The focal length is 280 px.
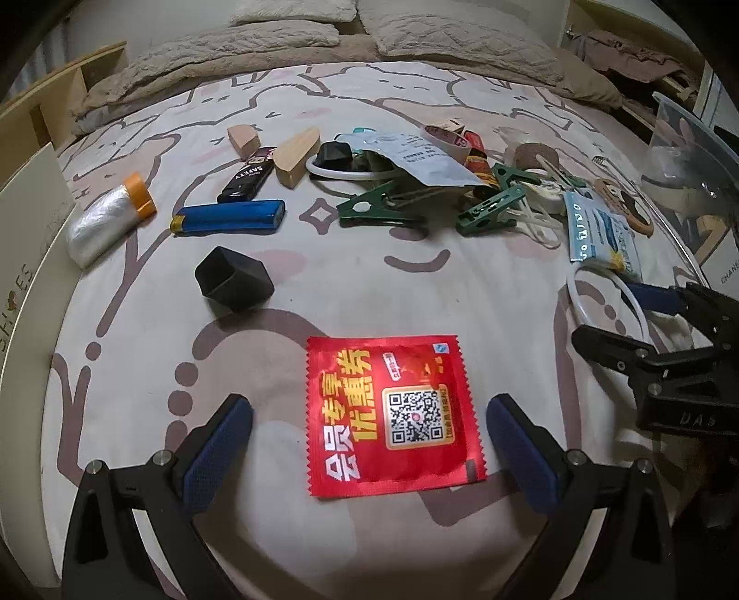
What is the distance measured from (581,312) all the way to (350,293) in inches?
5.30

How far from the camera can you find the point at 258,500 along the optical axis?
0.09 metres

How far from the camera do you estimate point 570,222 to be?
159mm

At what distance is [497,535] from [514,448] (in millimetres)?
39

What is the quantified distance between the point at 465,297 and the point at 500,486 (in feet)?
0.29

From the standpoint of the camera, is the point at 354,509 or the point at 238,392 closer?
the point at 354,509

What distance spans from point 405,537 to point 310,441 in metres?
0.05

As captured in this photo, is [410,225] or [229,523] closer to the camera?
[229,523]

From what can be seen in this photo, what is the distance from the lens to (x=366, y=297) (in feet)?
0.44

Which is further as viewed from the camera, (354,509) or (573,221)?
(573,221)

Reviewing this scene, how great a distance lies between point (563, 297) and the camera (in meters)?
0.14

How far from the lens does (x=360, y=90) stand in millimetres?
339

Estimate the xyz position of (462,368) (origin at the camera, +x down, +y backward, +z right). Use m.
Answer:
(0.022, -0.113, 0.040)

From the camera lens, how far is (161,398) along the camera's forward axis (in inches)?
4.03

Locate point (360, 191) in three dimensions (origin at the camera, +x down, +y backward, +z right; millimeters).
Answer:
(-85, -181, -4)

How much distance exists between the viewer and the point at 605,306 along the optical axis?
137 millimetres

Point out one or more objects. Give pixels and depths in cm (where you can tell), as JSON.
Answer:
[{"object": "clear plastic tub", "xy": [693, 153]}, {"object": "red sachet", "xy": [393, 413], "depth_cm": 10.2}]

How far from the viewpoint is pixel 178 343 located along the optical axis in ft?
0.39
